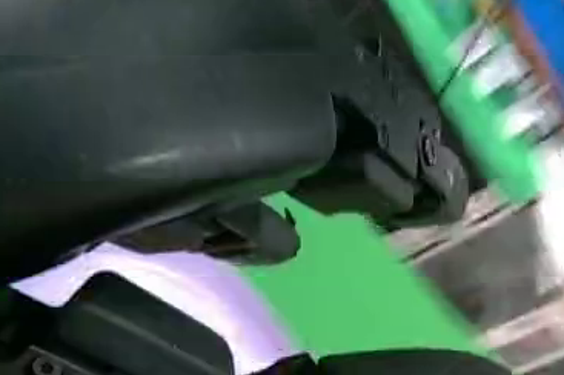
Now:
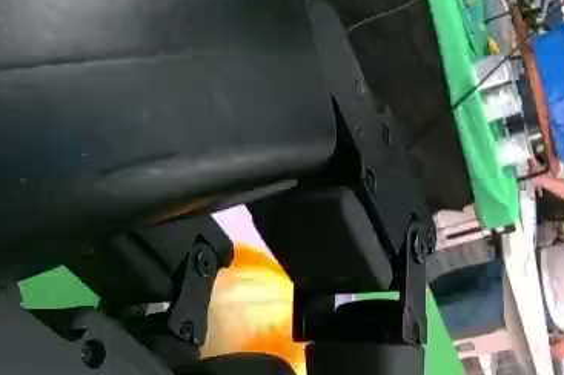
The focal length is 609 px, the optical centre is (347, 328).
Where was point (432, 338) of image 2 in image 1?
hidden
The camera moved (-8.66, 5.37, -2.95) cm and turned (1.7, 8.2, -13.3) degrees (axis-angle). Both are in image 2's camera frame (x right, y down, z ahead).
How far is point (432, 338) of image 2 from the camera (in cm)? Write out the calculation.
In image 1: hidden, so can't triangulate
Depth by eye: about 69.3 cm
